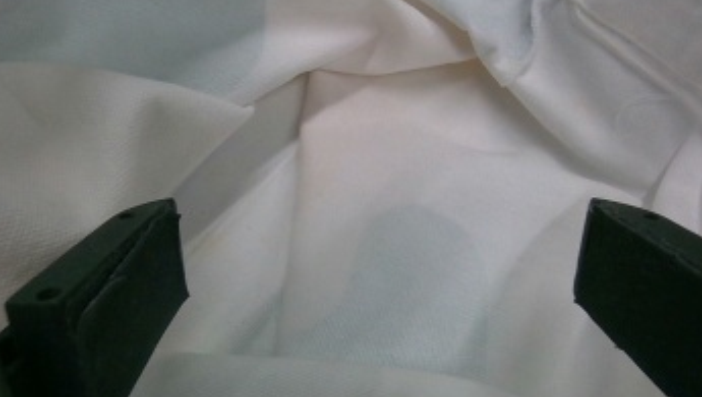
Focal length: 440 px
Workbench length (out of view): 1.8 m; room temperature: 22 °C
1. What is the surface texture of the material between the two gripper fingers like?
Finely woven, with soft folds
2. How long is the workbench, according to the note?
The workbench is 1.8 m long.
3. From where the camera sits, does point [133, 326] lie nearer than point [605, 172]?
Yes
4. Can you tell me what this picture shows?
Two dark gripper fingers are positioned over a rumpled white cloth that fills the view.
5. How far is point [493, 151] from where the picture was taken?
20.0 cm
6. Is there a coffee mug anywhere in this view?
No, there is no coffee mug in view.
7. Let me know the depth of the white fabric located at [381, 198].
17.0 cm
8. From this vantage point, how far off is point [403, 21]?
18.8 cm
